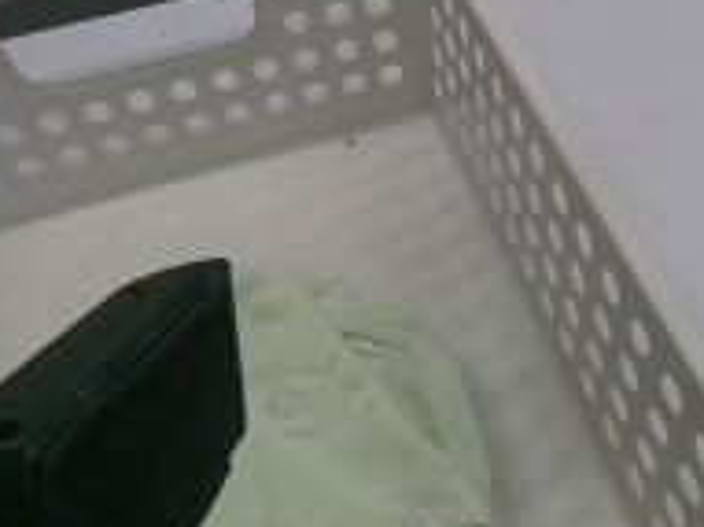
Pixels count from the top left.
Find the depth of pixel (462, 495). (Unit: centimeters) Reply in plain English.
The z-distance from the camera to pixel (462, 495) is 19.3 cm.

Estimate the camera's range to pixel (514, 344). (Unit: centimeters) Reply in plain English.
The z-distance from the camera to pixel (514, 344) is 25.2 cm.

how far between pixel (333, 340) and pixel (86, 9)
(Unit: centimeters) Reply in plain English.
In the real scene, pixel (333, 340) and pixel (86, 9) are separated by 13.1 cm, point to point.

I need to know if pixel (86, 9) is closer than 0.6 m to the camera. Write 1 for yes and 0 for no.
1

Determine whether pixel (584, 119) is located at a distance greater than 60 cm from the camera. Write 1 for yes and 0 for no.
0

